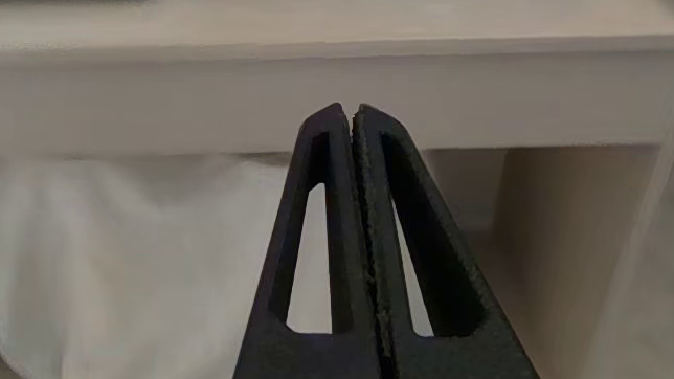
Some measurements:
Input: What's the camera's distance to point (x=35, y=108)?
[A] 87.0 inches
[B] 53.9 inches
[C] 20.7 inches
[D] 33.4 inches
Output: [C]
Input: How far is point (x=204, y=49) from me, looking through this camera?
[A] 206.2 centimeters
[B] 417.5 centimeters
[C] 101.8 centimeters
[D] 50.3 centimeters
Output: [D]
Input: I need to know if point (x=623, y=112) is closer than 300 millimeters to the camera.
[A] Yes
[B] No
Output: [B]
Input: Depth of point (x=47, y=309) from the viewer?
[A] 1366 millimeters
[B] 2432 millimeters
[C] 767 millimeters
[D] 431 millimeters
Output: [C]
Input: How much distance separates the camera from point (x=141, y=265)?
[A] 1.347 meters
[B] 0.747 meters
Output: [B]
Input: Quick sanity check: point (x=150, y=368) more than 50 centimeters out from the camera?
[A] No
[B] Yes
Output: [B]
